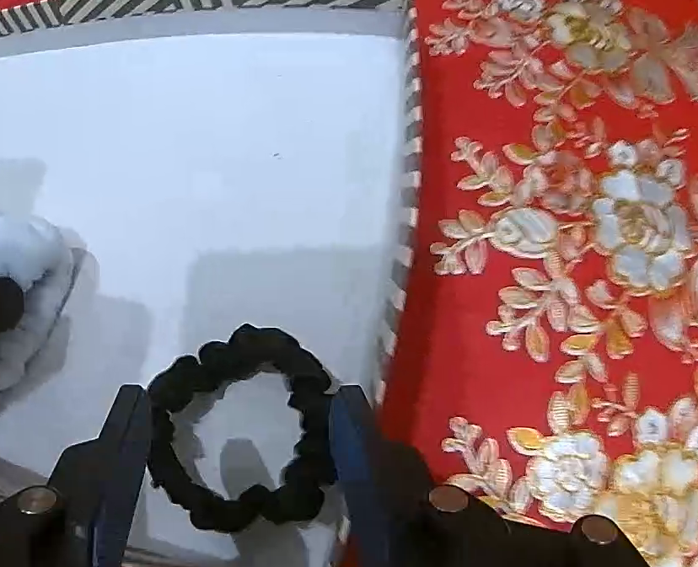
Question: How much further from the camera does pixel 359,34 appear to be than pixel 162,244?
Answer: 3.4 cm

Question: I want to know how far pixel 443,189 is from the camera.
Answer: 19.3 cm

Question: Check whether the distance from the camera to pixel 261,172 is below 40 cm.
Answer: Yes

Question: Where along the depth axis is pixel 647,216, counting from the camera?
Answer: 18.3 cm

Question: How far are pixel 443,189 and pixel 647,216 from each other?
Answer: 8.6 cm

Question: Tell me how far into the scene pixel 566,98 sits, measured from the camera.
Answer: 20.7 cm

